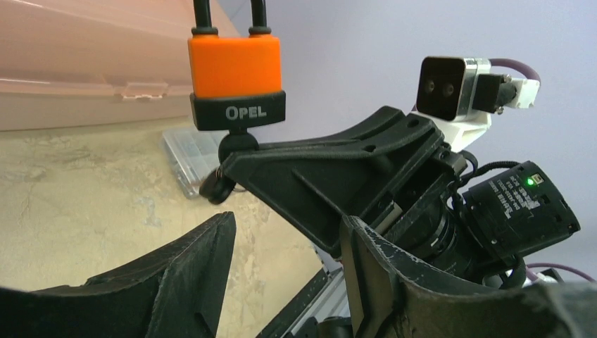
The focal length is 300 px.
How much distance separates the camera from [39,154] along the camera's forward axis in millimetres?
405

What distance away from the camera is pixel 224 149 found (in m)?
0.158

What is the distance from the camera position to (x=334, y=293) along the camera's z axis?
28.22 inches

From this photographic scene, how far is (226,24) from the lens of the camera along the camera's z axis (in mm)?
552

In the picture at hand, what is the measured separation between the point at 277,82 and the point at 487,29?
1.974 ft

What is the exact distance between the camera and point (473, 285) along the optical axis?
0.069 meters

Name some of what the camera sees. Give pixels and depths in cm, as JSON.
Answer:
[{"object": "padlock", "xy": [236, 74], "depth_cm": 13.7}]

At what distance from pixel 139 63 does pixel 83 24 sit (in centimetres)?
9.2

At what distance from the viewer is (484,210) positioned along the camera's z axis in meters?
0.209

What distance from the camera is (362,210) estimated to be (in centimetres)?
17.8

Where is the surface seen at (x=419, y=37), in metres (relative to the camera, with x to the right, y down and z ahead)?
(0.243, -0.280, 0.628)

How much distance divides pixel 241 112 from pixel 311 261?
63.3cm

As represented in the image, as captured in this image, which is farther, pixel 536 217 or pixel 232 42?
pixel 536 217

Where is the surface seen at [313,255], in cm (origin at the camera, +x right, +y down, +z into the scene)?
(2.6, 20.7, 74.4)

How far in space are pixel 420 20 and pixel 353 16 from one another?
148mm

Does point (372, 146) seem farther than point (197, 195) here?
No

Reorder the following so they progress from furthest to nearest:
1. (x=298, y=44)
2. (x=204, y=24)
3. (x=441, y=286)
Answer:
(x=298, y=44) → (x=204, y=24) → (x=441, y=286)

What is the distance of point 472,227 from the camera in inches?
8.44
